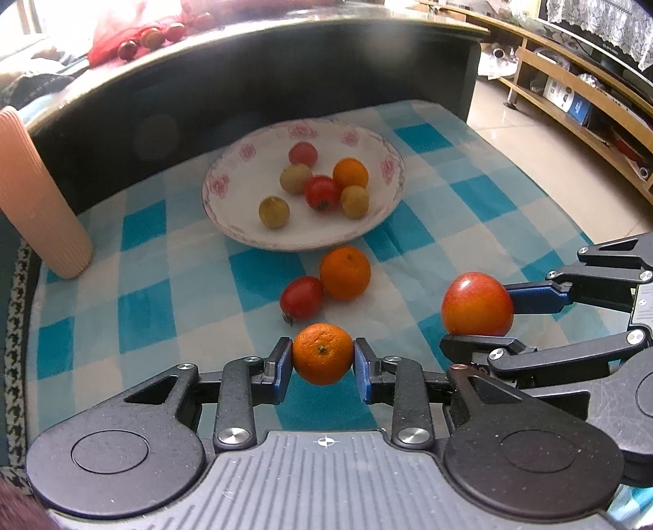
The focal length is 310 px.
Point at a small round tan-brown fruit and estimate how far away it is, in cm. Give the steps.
Position in the image: (273, 208)
Edge pixels: (274, 196), (274, 228)
Size in pixels = 228 - 196 = 32 px
True size ~ 2.7 cm
Depth = focal length * true size / size in pixels = 310 * 2.7 / 32 = 26.2 cm
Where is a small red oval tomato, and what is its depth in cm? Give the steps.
Position in the image: (320, 190)
Edge pixels: (304, 193), (340, 193)
Size in pixels = 340 - 304 = 36 px
True size ~ 3.0 cm
Depth = focal length * true size / size in pixels = 310 * 3.0 / 36 = 25.8 cm
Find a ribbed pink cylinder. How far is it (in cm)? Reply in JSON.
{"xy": [69, 241], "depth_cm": 21.7}
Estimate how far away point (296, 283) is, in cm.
20.6
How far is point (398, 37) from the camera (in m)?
0.277
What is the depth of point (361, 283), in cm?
20.6
